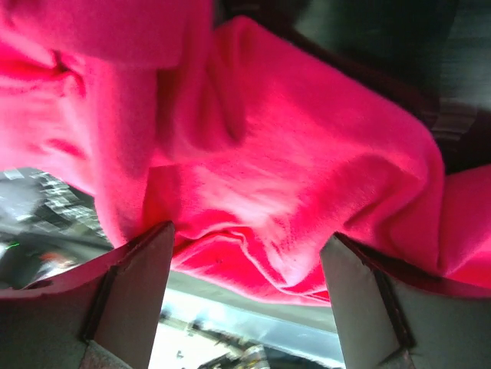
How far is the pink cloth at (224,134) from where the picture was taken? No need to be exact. about 0.10m
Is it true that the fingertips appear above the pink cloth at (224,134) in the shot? no
